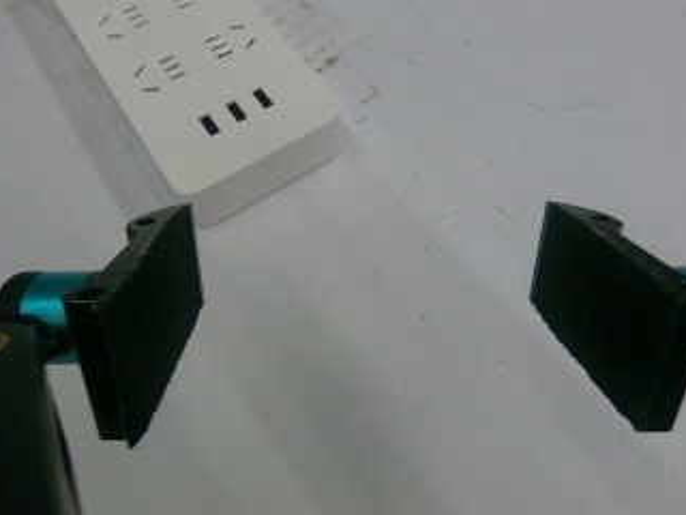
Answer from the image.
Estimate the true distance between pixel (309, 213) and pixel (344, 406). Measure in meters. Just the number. 0.090
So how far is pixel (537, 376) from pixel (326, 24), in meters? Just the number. 0.224
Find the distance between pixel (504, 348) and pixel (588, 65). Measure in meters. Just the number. 0.181
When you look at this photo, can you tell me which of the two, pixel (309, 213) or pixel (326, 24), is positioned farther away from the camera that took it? pixel (326, 24)
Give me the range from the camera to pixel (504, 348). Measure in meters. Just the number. 0.201
